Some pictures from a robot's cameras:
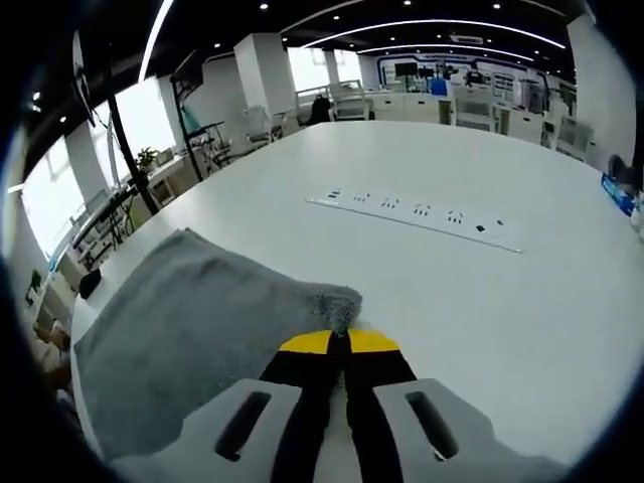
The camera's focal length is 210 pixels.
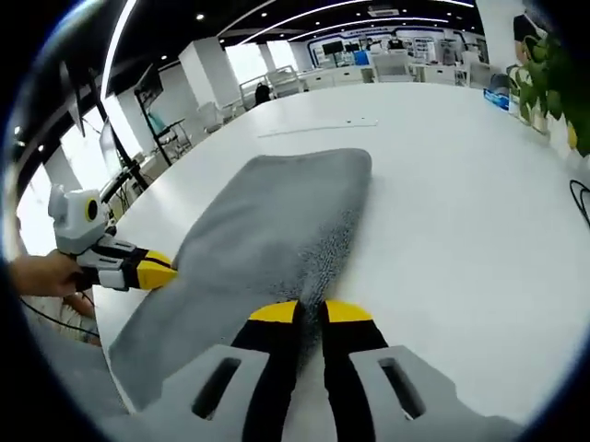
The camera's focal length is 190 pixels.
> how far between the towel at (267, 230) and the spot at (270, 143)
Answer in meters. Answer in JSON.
{"value_m": 0.283}
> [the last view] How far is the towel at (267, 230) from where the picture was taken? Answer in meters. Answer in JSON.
{"value_m": 0.170}
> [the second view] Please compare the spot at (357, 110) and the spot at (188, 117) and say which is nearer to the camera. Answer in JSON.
{"value": "spot at (357, 110)"}
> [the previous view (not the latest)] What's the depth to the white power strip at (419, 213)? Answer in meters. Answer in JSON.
{"value_m": 0.237}
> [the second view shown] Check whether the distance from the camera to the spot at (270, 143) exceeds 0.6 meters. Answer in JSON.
{"value": false}
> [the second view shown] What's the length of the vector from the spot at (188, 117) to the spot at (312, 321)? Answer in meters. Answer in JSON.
{"value_m": 5.269}
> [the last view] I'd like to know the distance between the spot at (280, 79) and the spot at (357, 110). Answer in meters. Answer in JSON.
{"value_m": 2.669}
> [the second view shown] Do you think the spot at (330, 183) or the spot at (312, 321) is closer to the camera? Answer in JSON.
{"value": "spot at (312, 321)"}
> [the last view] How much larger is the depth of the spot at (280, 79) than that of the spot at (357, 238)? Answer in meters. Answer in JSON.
{"value_m": 2.217}
